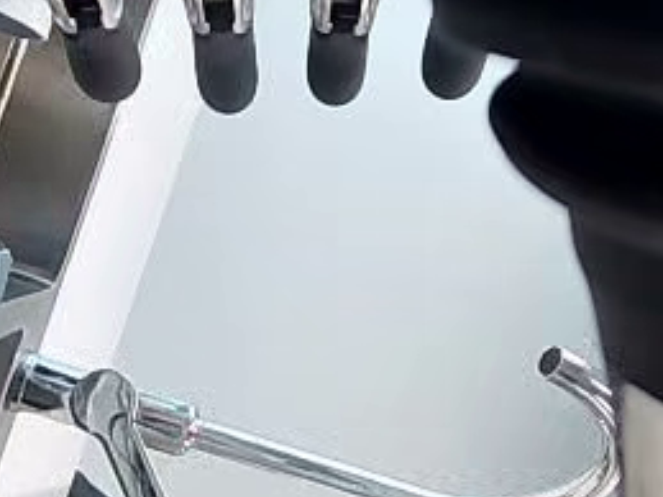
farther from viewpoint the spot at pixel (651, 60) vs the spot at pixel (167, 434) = the spot at pixel (167, 434)
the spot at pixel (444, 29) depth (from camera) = 77 millimeters
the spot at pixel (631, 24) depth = 57 millimeters
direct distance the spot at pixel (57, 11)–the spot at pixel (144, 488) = 416 millimeters
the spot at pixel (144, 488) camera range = 504 millimeters
